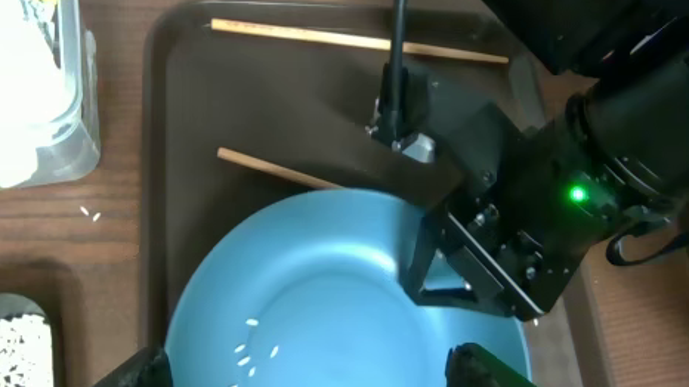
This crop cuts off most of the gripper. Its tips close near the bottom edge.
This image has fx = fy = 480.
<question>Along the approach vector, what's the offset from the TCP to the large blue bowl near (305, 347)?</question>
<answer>about 158 mm</answer>
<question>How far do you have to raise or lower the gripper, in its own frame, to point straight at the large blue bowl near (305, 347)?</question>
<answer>143 mm down</answer>
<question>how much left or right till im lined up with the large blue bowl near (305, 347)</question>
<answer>3 mm left</answer>
